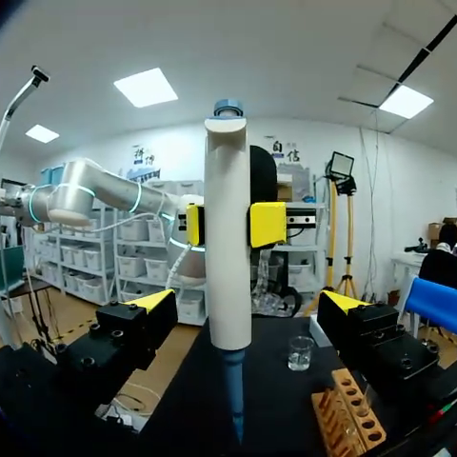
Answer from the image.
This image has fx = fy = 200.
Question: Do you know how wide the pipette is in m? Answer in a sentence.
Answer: That'd be about 0.023 m.

